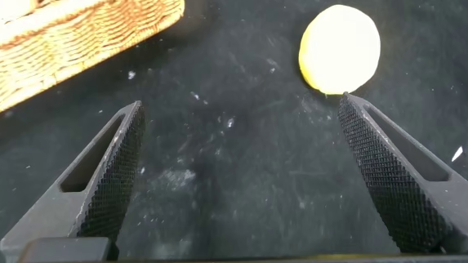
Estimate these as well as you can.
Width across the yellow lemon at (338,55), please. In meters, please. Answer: Approximately 0.066 m
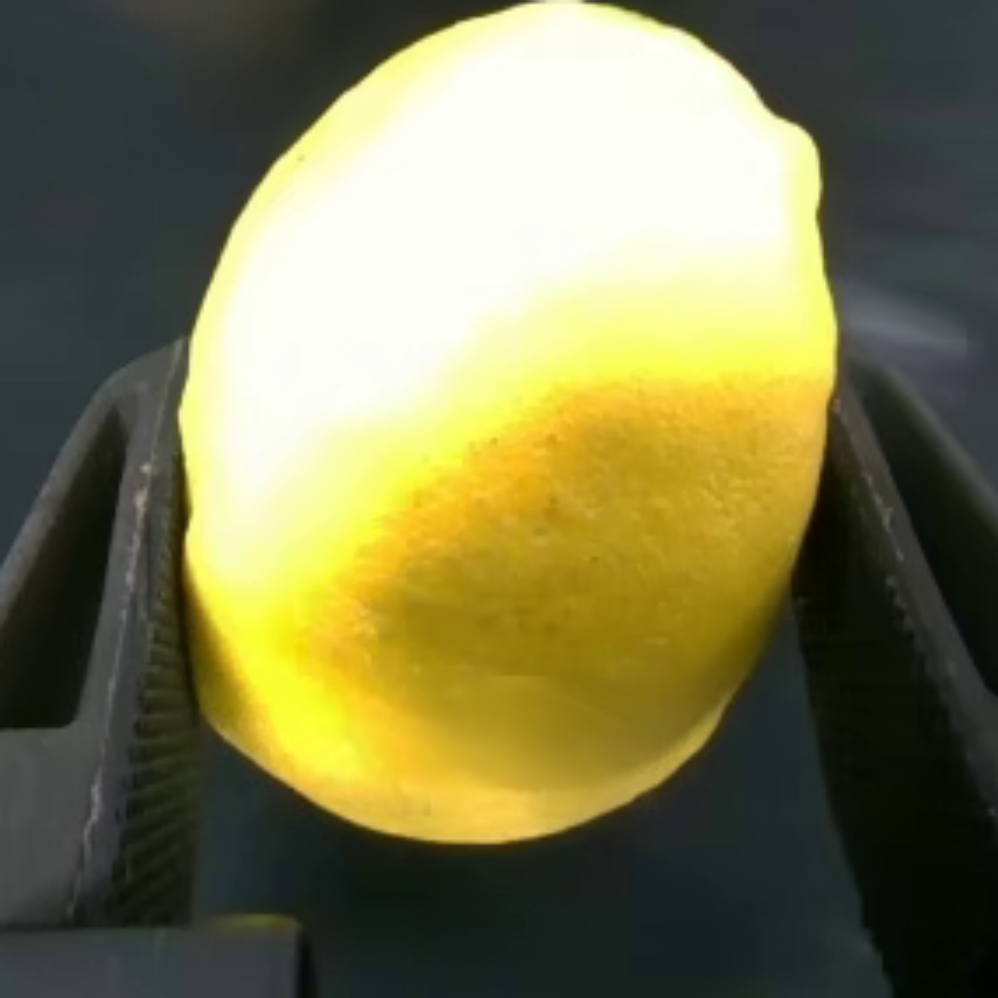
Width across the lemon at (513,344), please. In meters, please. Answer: Approximately 0.051 m
